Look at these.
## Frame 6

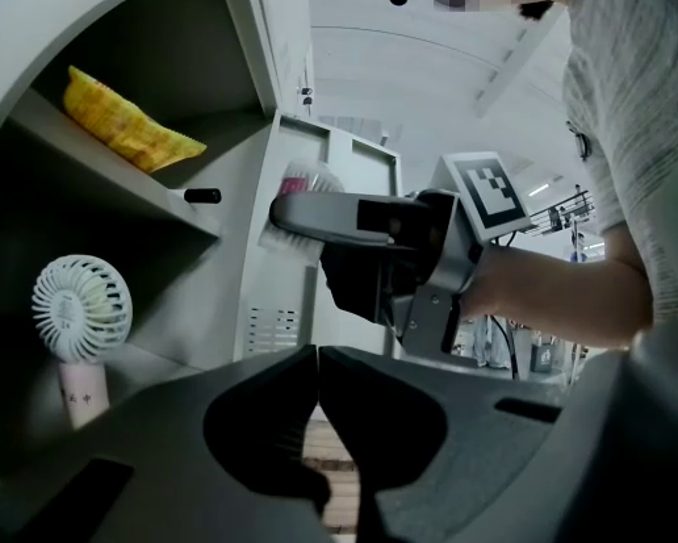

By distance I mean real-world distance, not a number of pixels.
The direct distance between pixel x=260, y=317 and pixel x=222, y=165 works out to 25 cm.
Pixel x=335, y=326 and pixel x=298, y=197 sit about 22 cm from each other.
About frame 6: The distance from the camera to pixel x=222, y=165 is 26 cm.
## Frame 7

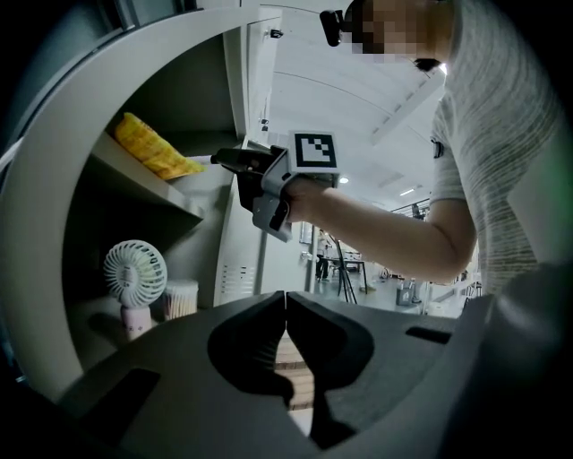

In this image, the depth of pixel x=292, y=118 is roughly 160 cm.
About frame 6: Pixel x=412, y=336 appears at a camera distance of 13 cm.
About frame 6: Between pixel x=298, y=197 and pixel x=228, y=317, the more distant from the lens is pixel x=228, y=317.
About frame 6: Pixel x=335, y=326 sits 29 cm from the camera.
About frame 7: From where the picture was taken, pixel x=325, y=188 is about 17 cm away.
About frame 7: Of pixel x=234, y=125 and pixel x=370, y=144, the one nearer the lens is pixel x=234, y=125.
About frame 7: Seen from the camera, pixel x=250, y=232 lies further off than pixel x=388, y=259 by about 15 cm.
